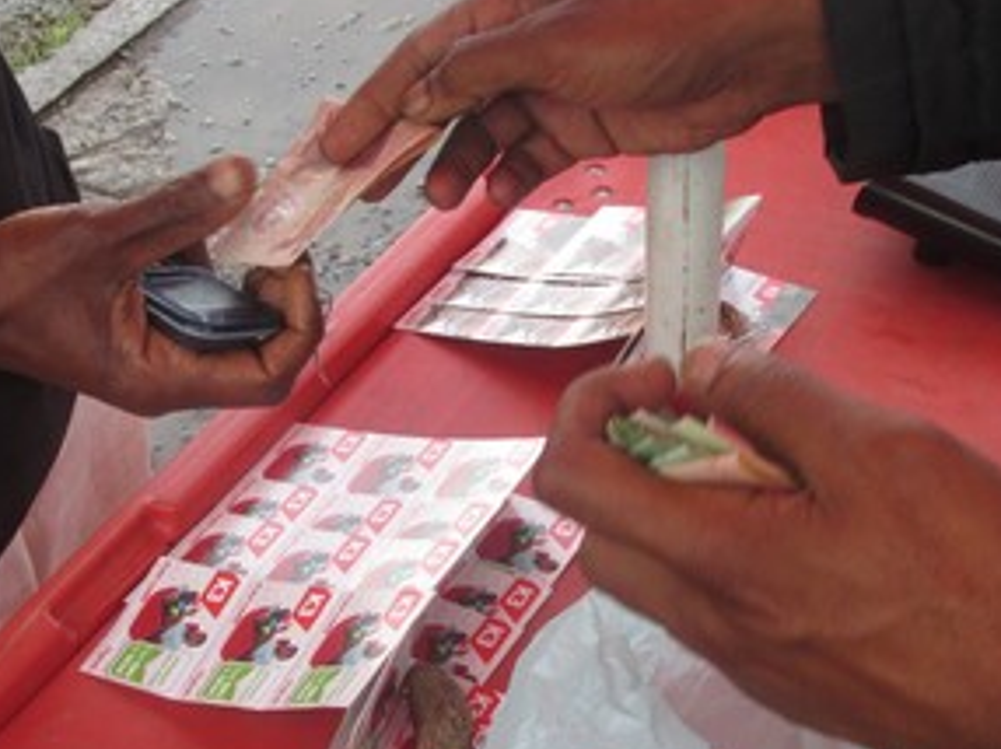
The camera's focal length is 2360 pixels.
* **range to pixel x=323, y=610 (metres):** 0.962
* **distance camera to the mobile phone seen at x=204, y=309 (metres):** 0.915
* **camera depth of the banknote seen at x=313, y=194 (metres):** 0.943
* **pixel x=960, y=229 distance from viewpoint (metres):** 1.079
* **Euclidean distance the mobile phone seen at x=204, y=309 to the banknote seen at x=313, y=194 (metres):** 0.070
